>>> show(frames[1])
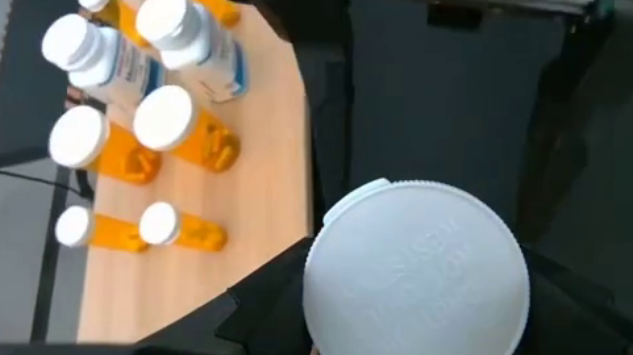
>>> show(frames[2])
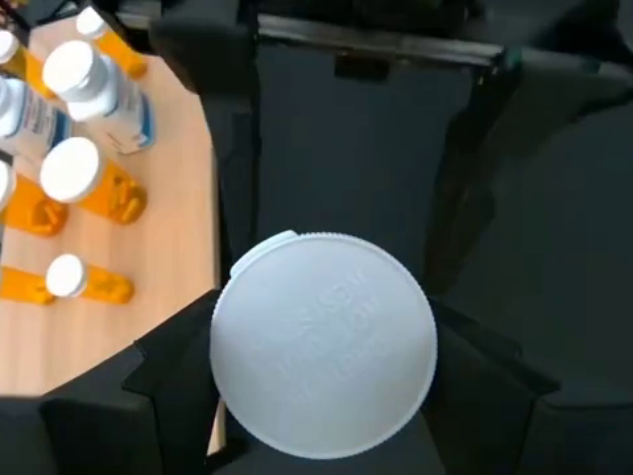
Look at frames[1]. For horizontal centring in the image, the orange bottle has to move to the right.
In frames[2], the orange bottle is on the left.
